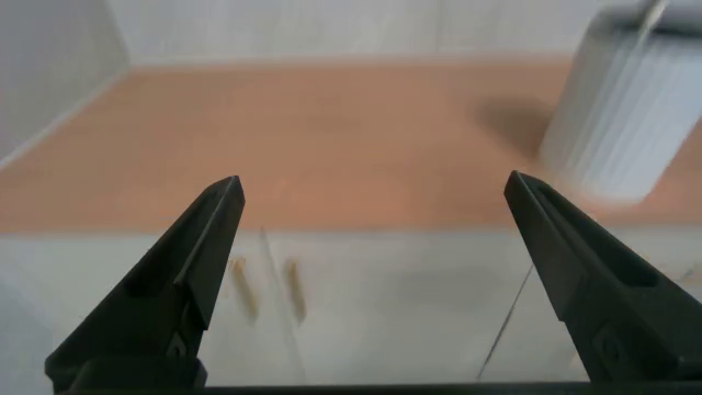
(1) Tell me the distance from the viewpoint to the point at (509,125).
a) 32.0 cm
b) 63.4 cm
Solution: b) 63.4 cm
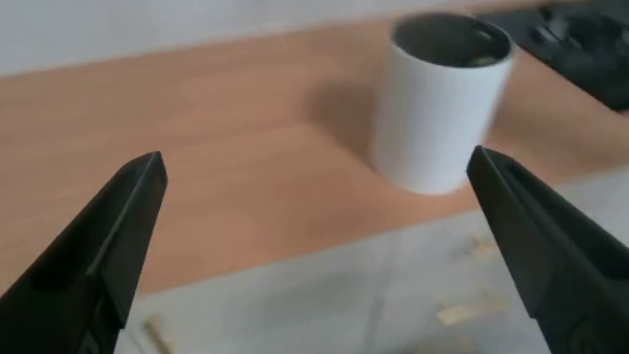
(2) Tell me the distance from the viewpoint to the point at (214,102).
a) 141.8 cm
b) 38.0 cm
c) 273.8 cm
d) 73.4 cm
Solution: d) 73.4 cm
